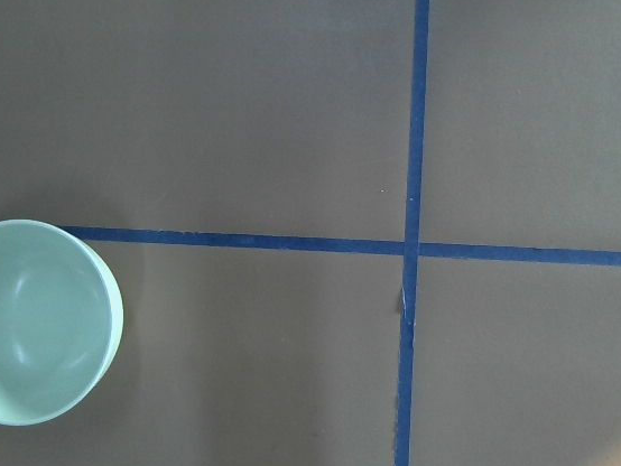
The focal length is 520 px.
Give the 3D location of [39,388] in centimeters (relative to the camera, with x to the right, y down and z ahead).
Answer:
(-19.8, 11.3, 37.7)

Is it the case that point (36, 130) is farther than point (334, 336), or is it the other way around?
point (36, 130)

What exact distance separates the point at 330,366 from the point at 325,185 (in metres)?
0.13

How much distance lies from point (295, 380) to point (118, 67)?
0.900 feet

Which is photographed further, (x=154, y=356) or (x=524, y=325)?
(x=154, y=356)

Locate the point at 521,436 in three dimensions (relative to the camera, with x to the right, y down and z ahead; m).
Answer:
(0.149, 0.144, 0.365)

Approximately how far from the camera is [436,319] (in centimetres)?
37.3

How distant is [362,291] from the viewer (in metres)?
0.38

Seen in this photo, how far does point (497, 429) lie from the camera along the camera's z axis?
367mm

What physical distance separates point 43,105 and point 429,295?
33.1cm

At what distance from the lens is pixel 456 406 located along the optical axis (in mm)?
370

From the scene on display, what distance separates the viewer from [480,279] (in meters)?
0.37

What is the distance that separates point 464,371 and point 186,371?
8.03 inches

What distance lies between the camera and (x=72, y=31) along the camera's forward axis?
0.41 m

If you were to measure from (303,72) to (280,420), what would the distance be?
25.9 centimetres

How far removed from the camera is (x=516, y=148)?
1.221 ft

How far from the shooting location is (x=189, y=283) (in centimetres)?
39.1

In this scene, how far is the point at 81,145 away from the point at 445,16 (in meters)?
0.29

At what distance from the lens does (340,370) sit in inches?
14.88

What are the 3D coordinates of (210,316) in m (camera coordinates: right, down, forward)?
(-0.075, 0.063, 0.388)
